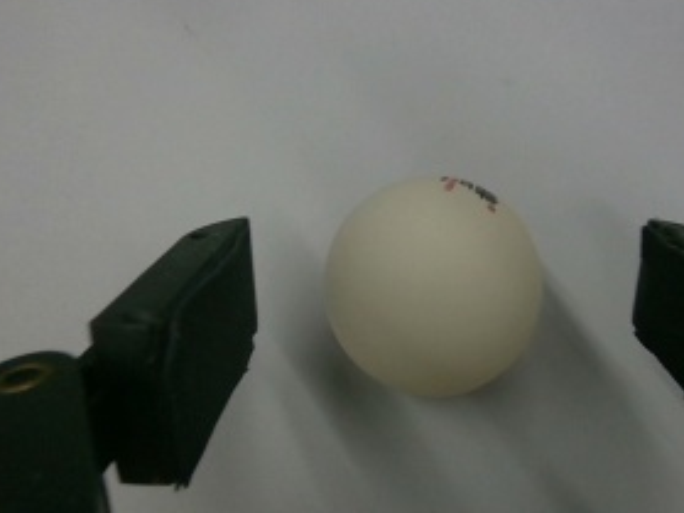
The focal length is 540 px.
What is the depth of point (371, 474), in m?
0.10
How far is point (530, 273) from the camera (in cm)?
9.0
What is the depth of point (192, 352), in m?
0.07
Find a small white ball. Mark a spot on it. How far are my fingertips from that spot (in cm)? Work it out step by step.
Where the fingertips would meet: pixel (443, 249), depth ≈ 11.2 cm
Small white ball: pixel (435, 288), depth ≈ 8.2 cm
Ahead = object depth − fingertip depth = 8.2 − 11.2 = -3.0 cm
Right of the fingertips ≈ -0.4 cm
Down from the fingertips ≈ 0.4 cm
Total distance = √(ahead² + right² + down²) = √((-3.0)² + (-0.4)² + 0.4²) = 3.1 cm
